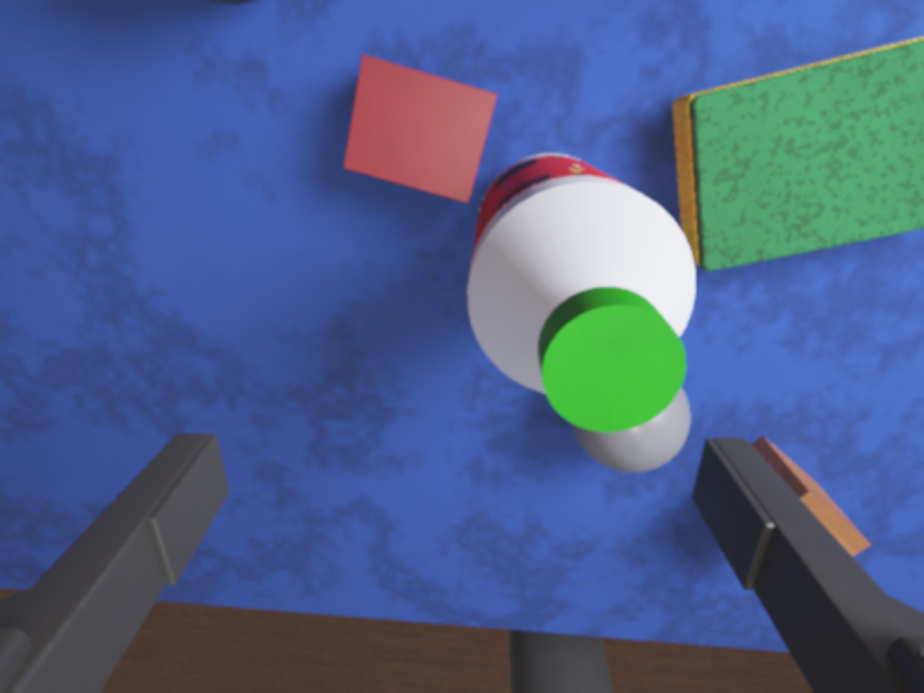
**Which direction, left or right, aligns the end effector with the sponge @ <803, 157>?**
Going by the photo, right.

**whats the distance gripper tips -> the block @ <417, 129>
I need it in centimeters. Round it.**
About 16 centimeters straight-line.

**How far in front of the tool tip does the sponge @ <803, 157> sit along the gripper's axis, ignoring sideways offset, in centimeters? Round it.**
15 centimeters or so.

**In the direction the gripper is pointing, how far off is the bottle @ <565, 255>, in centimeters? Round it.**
About 5 centimeters.

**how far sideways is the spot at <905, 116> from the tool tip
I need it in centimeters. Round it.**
Roughly 17 centimeters to the right.

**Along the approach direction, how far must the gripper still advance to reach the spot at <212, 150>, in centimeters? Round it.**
19 centimeters along the approach axis.

